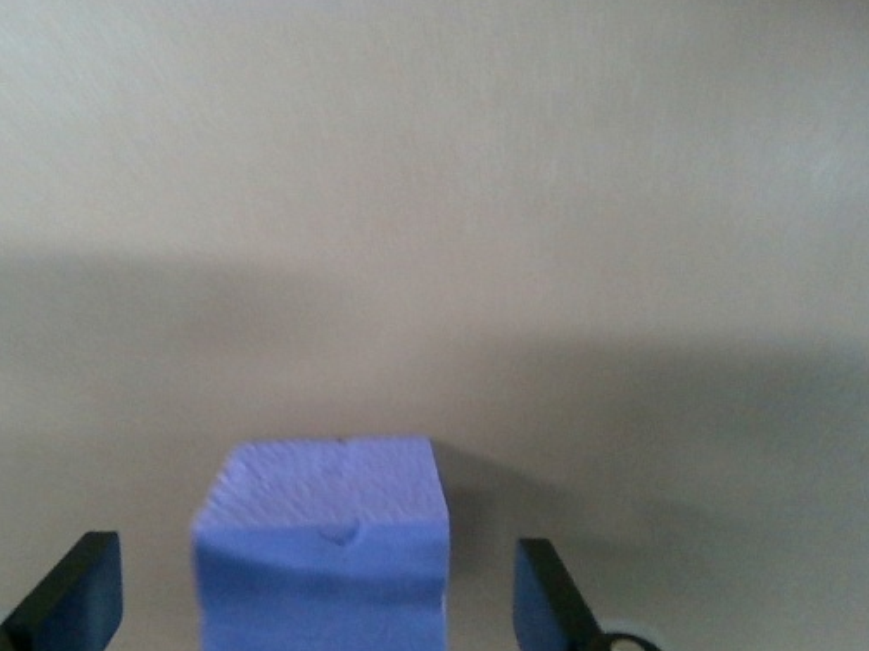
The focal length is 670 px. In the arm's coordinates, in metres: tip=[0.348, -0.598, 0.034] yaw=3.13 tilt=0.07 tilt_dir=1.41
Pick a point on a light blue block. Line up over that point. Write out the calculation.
Light blue block: pixel (318, 534)
Spot straight below the gripper: (319, 571)
Offset right in the image ≈ 0.002 m
Offset up in the image ≈ 0.020 m
Image right, in the arm's axes = (cos(yaw), sin(yaw)) = (cos(3.13), sin(3.13)) = (-1.000, 0.012)
Image up, in the arm's axes = (-sin(yaw), cos(yaw)) = (-0.012, -1.000)
Move = offset right × image right + offset up × image up = 0.002 × (-1.000, 0.012) + 0.020 × (-0.012, -1.000) = (-0.002, -0.020) m
New position = tip + move = (0.348, -0.598) + (-0.002, -0.020) = (0.346, -0.618) m
Distance to move = √((-0.002)² + (-0.020)²) = 0.02010 m
Already lined up (within 0.02 m)? 0.02010 ≥ 0.02, so no
